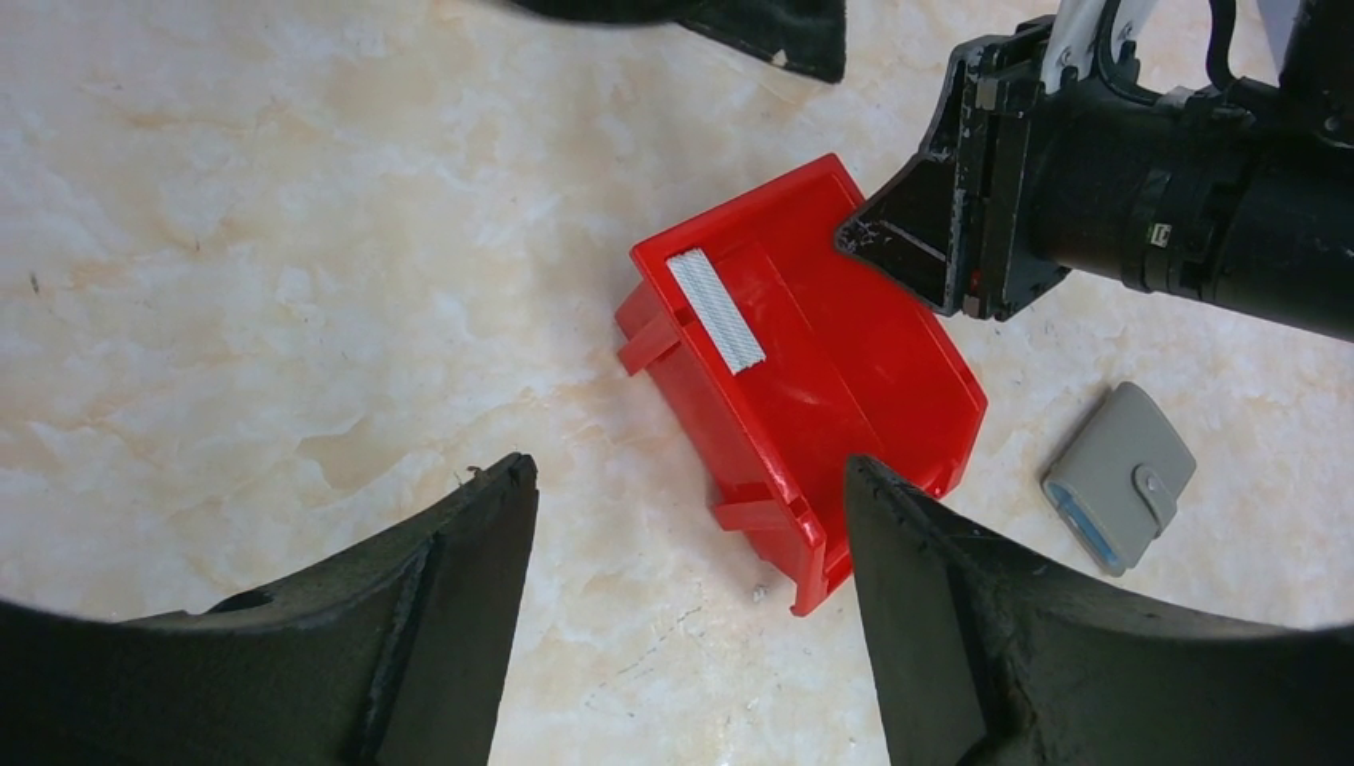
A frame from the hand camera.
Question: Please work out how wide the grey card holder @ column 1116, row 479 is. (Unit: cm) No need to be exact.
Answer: I'd estimate 8 centimetres.

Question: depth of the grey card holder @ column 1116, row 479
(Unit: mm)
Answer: 423 millimetres.

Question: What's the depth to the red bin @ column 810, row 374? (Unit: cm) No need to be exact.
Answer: I'd say 38 centimetres.

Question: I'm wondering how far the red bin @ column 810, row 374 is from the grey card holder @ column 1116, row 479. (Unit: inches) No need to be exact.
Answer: Somewhere around 8 inches.

